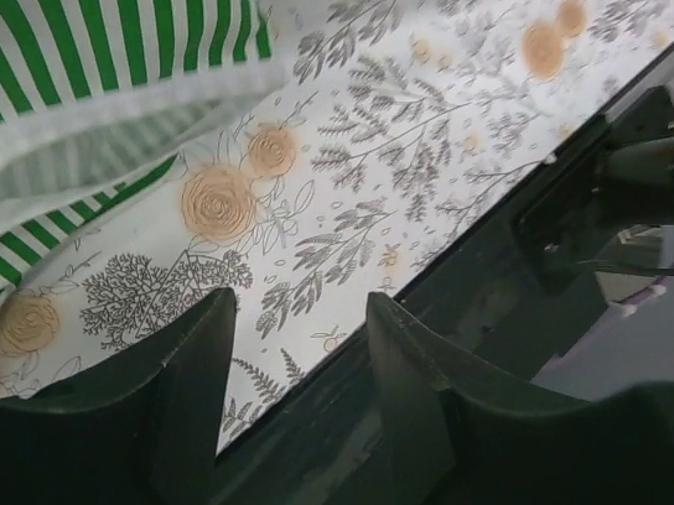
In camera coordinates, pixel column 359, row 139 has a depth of 11.3 inches.
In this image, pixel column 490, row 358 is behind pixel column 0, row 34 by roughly 8.6 inches.
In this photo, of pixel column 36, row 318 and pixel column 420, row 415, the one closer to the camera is pixel column 420, row 415.
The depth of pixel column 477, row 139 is 13.0 inches.
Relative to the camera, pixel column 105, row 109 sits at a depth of 6.0 inches.
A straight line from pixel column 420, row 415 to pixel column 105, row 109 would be 5.3 inches long.
